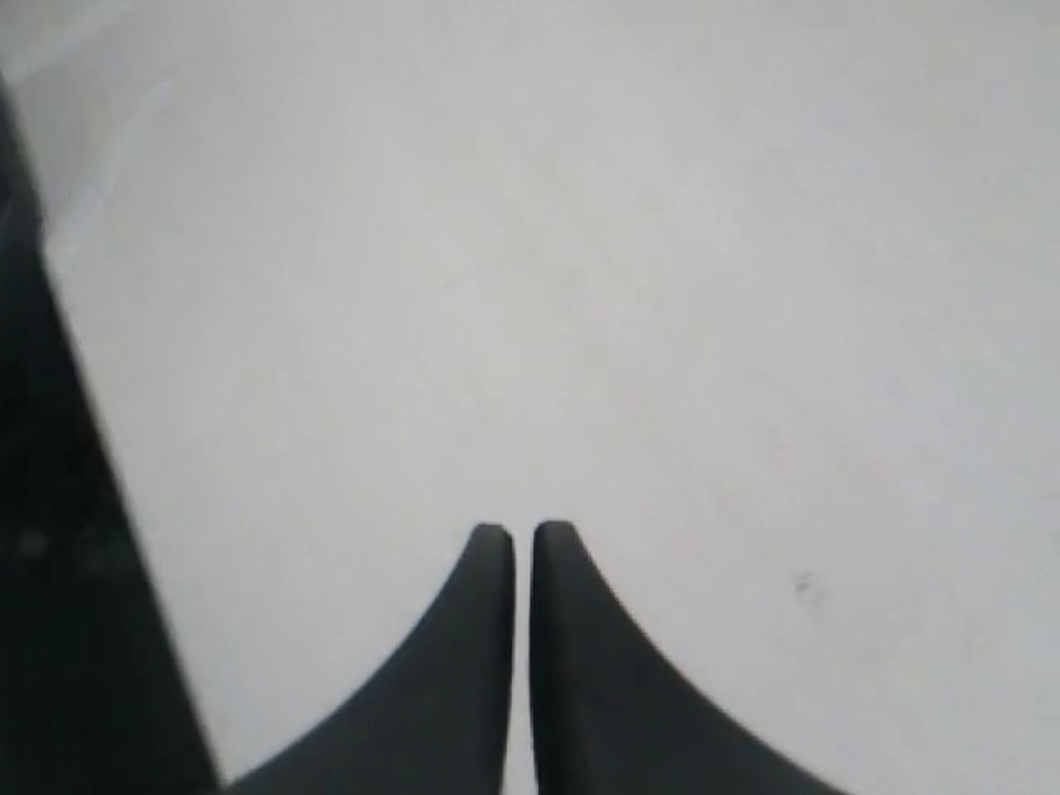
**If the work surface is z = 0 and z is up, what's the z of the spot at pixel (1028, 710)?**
approximately 0.0 cm

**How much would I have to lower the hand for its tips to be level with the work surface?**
approximately 22.8 cm

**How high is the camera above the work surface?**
approximately 34.9 cm

